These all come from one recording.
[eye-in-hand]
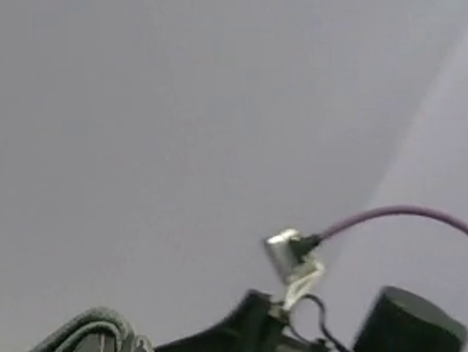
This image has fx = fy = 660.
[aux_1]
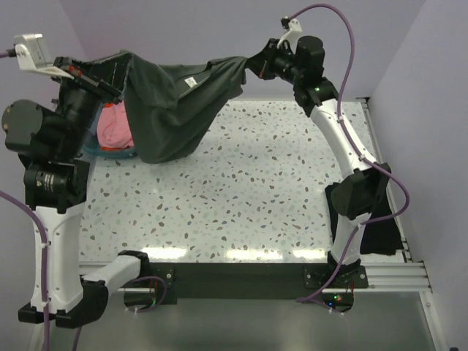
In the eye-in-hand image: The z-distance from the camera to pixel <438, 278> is 0.955 m.
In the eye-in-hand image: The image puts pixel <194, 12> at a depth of 0.683 m.
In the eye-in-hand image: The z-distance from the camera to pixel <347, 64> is 0.843 m.
